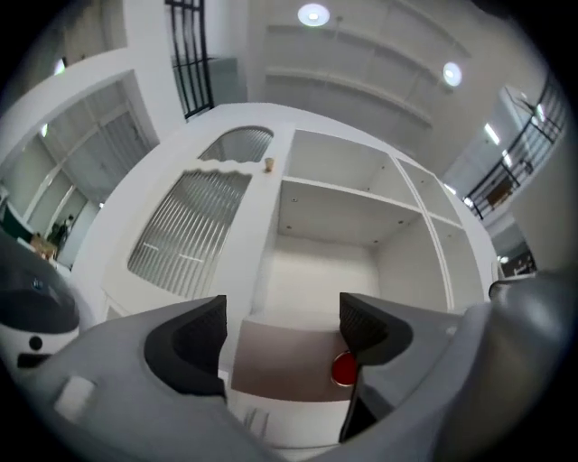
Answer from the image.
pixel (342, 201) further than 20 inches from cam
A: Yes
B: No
B
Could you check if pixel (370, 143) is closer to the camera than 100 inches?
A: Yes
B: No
A
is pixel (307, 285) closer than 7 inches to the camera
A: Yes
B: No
B
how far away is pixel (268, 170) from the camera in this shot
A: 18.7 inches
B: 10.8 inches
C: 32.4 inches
B
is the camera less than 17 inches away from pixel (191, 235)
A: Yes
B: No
A
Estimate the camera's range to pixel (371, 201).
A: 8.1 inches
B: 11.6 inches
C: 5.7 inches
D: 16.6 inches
B
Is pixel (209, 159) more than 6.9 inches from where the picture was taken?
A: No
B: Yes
B
